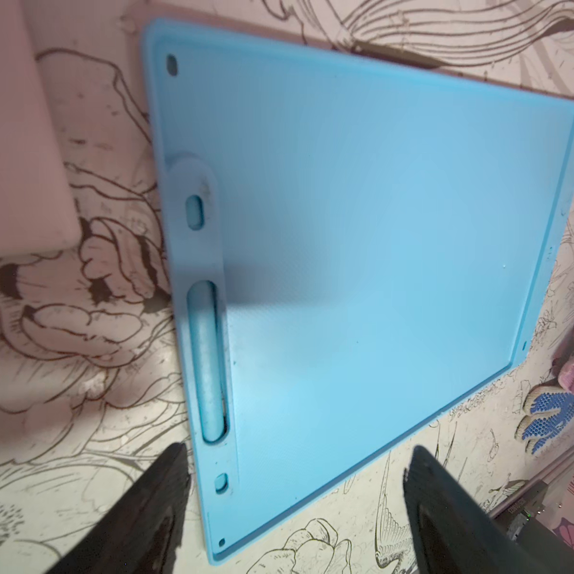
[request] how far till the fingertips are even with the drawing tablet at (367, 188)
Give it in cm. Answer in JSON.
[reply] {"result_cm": 7.1}
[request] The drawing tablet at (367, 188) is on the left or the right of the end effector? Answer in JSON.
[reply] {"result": "right"}
